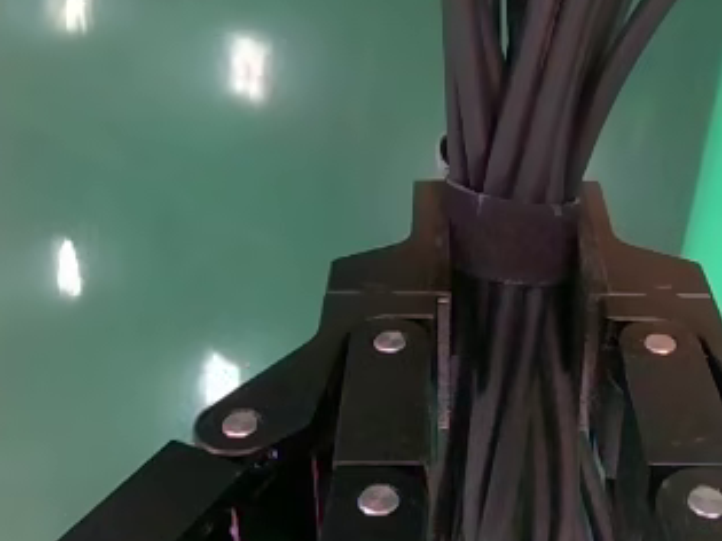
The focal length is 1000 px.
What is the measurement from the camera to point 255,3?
0.67 m

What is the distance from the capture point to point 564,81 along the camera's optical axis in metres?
0.14

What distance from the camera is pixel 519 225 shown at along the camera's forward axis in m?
0.14

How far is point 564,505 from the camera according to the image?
156mm

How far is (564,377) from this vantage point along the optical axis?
0.15m

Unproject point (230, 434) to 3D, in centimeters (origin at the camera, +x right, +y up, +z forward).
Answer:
(-1.4, -1.7, 11.0)

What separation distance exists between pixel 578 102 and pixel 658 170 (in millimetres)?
350

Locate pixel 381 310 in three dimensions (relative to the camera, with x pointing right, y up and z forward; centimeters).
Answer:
(0.3, -0.5, 13.1)

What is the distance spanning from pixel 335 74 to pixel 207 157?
0.17 meters

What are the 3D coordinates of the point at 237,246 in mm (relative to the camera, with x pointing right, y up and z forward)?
(-89, 19, 748)

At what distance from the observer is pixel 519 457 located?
0.15 m

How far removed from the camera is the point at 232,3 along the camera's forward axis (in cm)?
68.5

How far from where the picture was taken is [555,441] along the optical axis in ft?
0.51

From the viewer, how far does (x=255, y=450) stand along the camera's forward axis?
0.349 ft
